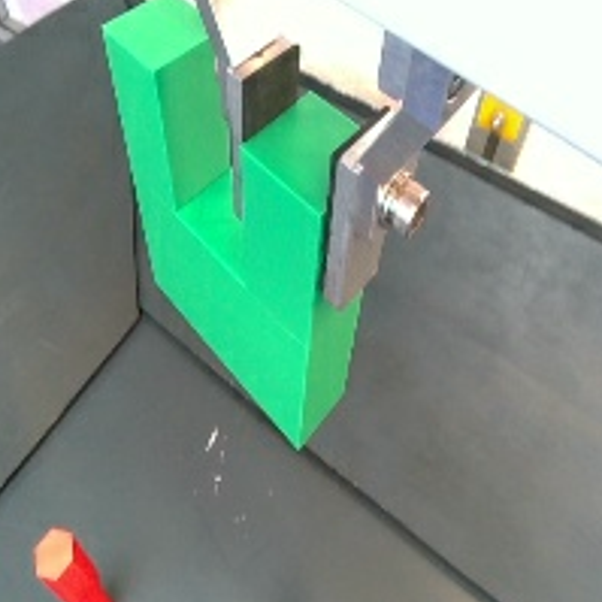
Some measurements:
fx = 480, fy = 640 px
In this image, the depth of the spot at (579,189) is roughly 35.7 centimetres.
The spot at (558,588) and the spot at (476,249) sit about 18.7 centimetres from each other.
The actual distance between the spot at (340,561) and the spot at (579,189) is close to 27.1 centimetres.
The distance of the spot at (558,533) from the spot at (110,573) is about 31.7 centimetres.
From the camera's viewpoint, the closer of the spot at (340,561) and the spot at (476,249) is the spot at (476,249).
